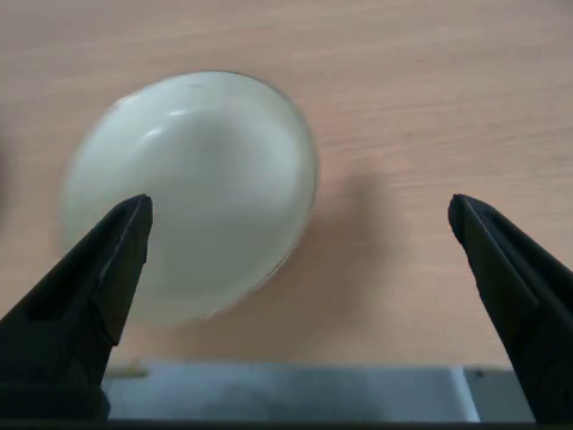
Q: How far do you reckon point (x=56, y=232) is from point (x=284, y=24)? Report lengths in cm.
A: Roughly 23 cm.
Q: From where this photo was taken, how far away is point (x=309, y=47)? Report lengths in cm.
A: Roughly 30 cm.
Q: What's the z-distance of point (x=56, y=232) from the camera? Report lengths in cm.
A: Roughly 26 cm.
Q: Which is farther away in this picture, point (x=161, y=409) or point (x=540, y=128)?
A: Point (x=540, y=128).
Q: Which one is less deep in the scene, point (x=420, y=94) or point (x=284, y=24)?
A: Point (x=420, y=94).
